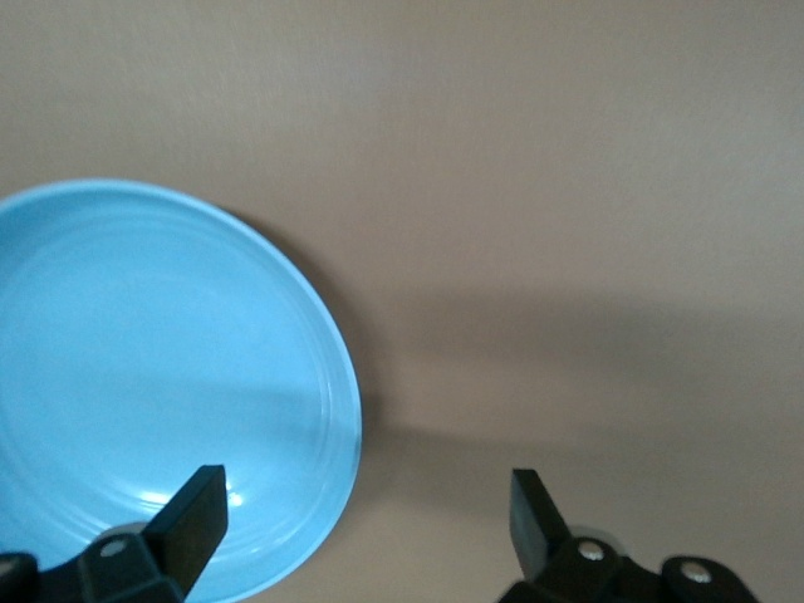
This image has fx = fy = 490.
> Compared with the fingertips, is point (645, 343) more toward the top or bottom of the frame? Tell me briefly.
Point (645, 343) is nearer the top of the frame than the fingertips.
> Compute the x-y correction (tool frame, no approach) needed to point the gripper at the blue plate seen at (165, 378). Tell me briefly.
Just 3.9 in left and 0.7 in up.
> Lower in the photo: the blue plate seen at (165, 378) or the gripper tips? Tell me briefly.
In the photo, the gripper tips appear lower than the blue plate seen at (165, 378).
